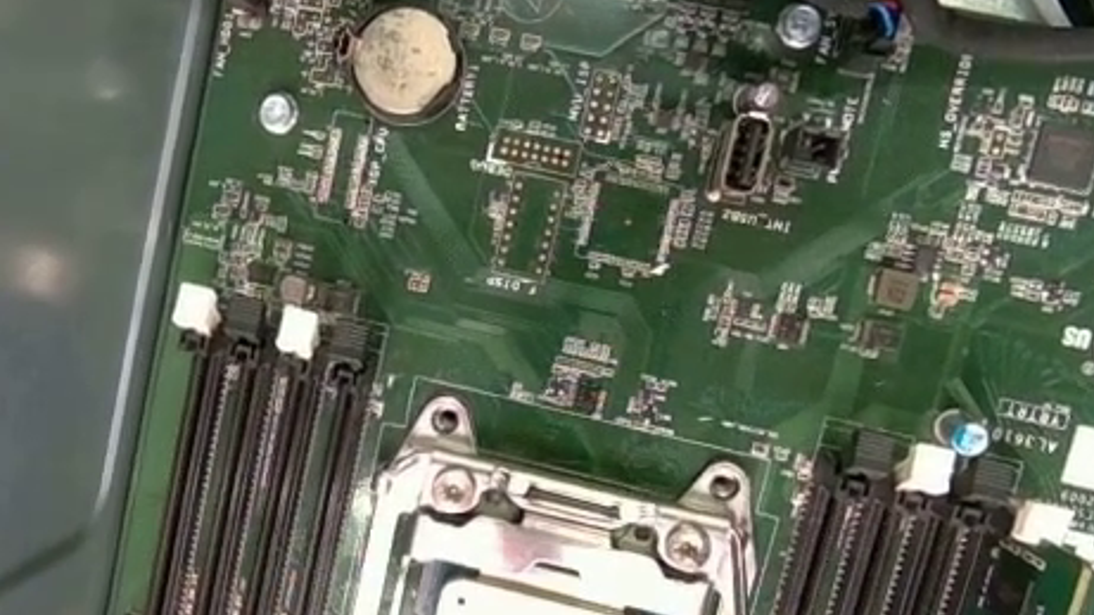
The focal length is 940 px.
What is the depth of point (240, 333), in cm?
17.5
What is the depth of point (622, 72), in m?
0.179
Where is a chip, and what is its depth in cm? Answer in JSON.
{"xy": [1069, 150], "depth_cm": 17.0}
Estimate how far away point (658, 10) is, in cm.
17.7
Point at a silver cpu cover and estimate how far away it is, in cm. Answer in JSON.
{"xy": [525, 590], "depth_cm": 18.3}
